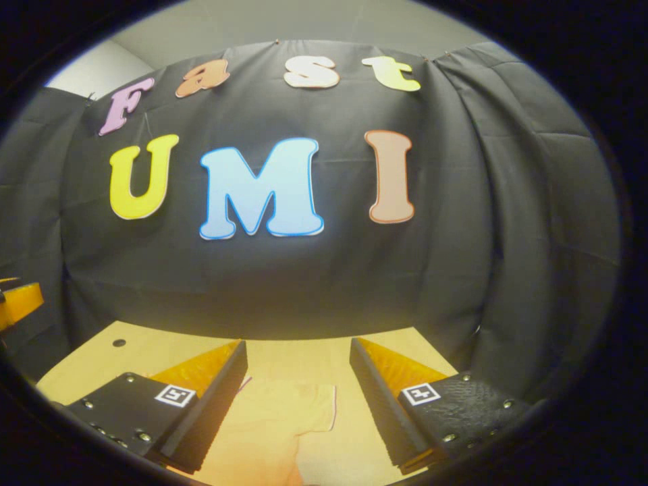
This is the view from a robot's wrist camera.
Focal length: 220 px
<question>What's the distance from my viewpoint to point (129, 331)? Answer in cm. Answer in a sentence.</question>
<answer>It's 49.2 centimetres away.</answer>
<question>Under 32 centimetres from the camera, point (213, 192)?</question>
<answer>No</answer>
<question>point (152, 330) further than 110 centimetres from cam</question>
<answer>No</answer>
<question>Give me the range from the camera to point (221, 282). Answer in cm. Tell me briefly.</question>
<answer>About 57.6 centimetres.</answer>
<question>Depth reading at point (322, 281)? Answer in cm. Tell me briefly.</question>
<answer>Maybe 61.3 centimetres.</answer>
